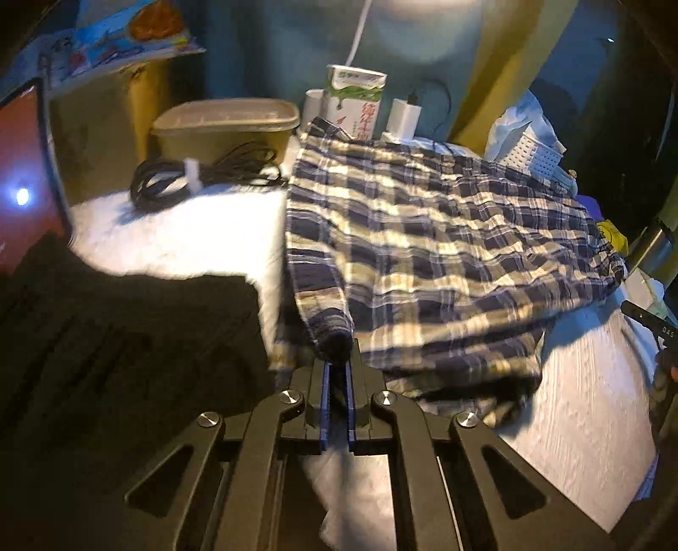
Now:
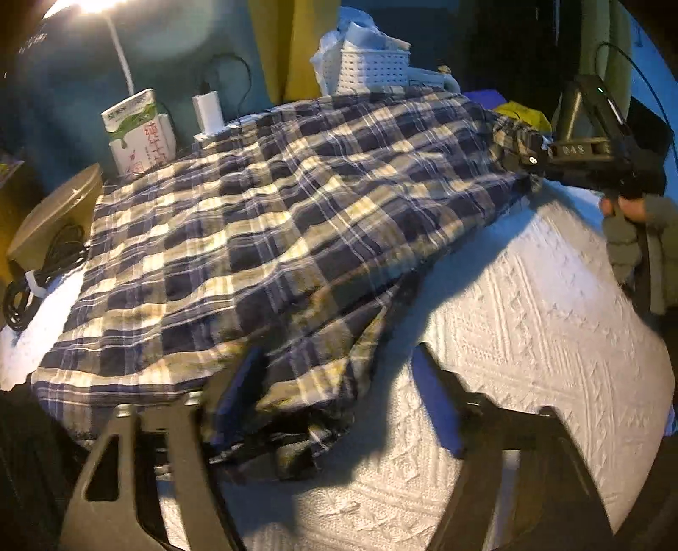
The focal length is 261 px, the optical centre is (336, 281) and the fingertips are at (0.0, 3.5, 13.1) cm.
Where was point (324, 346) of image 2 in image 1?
[527, 344]
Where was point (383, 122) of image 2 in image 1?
[540, 210]
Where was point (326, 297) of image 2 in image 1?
[530, 312]
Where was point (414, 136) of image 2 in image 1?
[554, 230]
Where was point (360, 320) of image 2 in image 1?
[536, 336]
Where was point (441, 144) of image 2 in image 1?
[569, 242]
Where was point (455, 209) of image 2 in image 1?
[577, 290]
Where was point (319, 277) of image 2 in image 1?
[527, 298]
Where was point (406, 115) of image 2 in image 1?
[554, 212]
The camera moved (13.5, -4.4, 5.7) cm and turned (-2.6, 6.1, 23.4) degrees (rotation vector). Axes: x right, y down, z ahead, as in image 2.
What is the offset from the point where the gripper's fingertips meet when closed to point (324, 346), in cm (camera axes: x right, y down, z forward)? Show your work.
Same point in image 1: (527, 344)
Lens distortion: too large to triangulate
Estimated depth ≈ 10.9 cm
Right of the camera = (x - centre x) × depth / focal length = (324 - 336) × 10.9 / 261 = -0.5 cm
Down from the camera = (y - centre y) × depth / focal length = (346 - 281) × 10.9 / 261 = 2.7 cm
From the fingertips = (right, down, depth) - fingertips = (-0.5, 2.7, 10.9) - (0.0, 3.5, 13.1) = (-0.5, -0.8, -2.2) cm
Is that point where the fingertips would close? maybe
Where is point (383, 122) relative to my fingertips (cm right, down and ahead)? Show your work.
Same point in image 1: (540, 210)
Lens distortion: too large to triangulate
Estimated depth ≈ 21.8 cm
Right of the camera ≈ 4.6 cm
Down from the camera ≈ -15.5 cm
From the fingertips = (right, down, depth) - fingertips = (4.6, -15.5, 21.8) - (0.0, 3.5, 13.1) = (4.6, -19.0, 8.7) cm
Is that point where the fingertips would close? no
